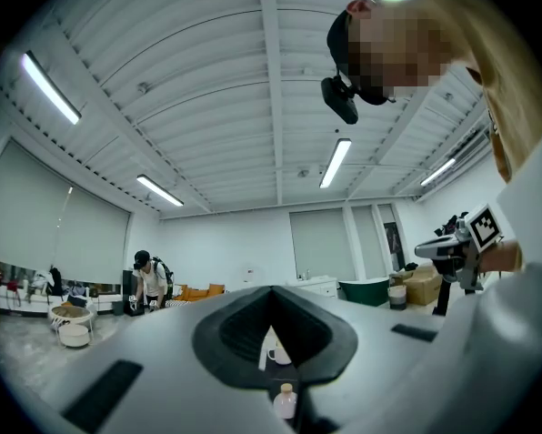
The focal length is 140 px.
> Which is closer to where the photo was taken from, pixel (x=326, y=202) or pixel (x=304, y=95)?
Pixel (x=304, y=95)
> Pixel (x=379, y=274) is how far from the camera? [m]
Around 2.98 meters
> Judging by depth only, is pixel (x=185, y=244) nearer to the viewer than pixel (x=271, y=154)?
Nope
> Checking: how far is pixel (x=295, y=176) from my camera right now? [m]
Around 2.63 meters
> Quick one: depth of pixel (x=235, y=151)? [m]
Around 1.92 meters
